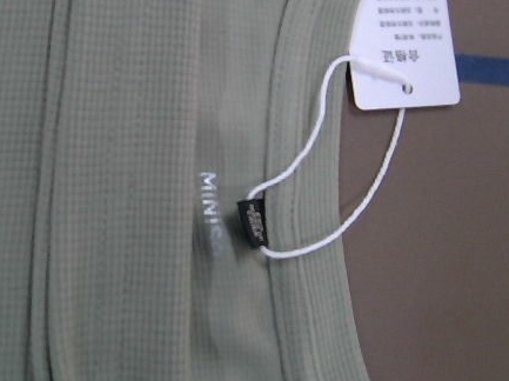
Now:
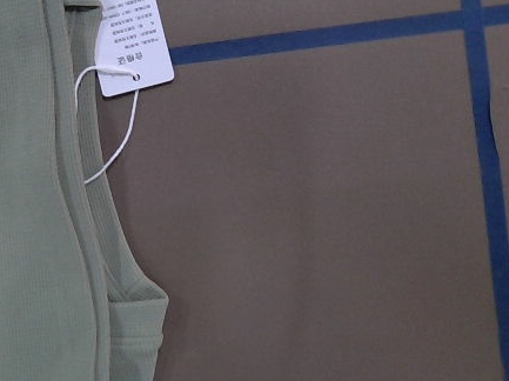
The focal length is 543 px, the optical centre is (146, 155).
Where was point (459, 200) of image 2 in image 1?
out of view
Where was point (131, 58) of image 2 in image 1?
[401, 56]
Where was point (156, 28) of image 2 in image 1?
[441, 20]
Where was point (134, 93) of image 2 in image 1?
[399, 112]
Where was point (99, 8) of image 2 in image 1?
out of view
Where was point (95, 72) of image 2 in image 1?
[348, 65]
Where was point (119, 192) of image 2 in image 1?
[358, 270]
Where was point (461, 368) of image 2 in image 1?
out of view
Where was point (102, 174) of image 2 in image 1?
[337, 242]
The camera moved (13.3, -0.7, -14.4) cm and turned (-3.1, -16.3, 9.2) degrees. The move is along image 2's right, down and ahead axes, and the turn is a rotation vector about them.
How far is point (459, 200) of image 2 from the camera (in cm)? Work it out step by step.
In image 1: out of view, so can't triangulate
Estimated depth: about 27.7 cm
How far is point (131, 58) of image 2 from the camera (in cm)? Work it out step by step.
In image 1: (401, 56)
Lens distortion: small
Corrected for the turn = (401, 56) rotated by (3.1, 16.3, -9.2) degrees = (603, -61)
Shift in x = 603 - 131 = 472 px
Pixels from centre = 603 - 146 = 457 px
Depth = (focal length * move right - pixels from centre * move ahead) / shift = (543 * 13.3 - 457 * (-14.4)) / 472 = (7221.9 - (-6580.8)) / 472 = 13802.7 / 472 = 29.2 cm
